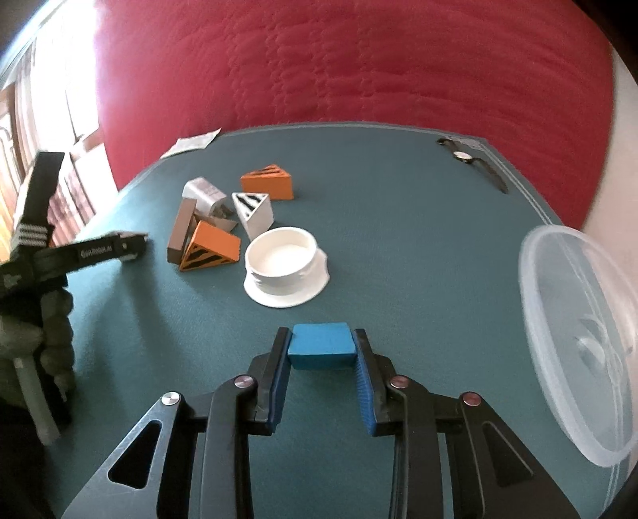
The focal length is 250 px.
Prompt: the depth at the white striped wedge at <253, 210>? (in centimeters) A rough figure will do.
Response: 20

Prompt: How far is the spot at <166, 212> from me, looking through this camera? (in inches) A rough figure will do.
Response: 11

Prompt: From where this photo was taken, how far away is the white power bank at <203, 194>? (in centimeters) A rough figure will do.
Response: 23

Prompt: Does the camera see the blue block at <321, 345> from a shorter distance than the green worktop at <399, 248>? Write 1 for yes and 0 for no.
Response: 1

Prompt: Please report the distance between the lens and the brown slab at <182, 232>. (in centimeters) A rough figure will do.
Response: 19

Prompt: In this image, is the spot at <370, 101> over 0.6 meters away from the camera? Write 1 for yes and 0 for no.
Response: 0

